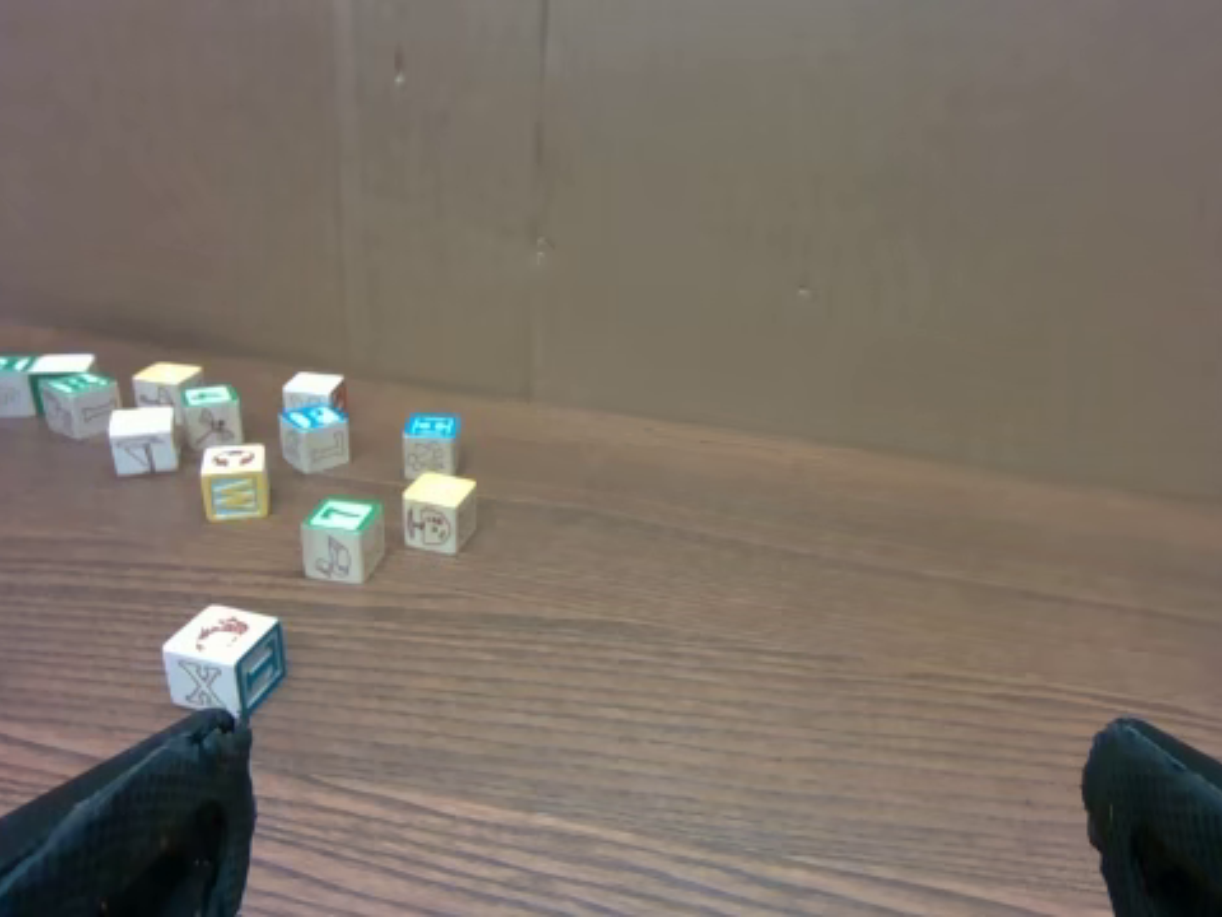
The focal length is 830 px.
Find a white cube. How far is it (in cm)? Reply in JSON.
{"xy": [143, 424], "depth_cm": 47.1}
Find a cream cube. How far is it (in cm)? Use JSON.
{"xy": [436, 505], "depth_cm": 43.4}
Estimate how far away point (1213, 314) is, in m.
0.58
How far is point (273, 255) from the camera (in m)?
0.63
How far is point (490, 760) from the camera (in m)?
0.32
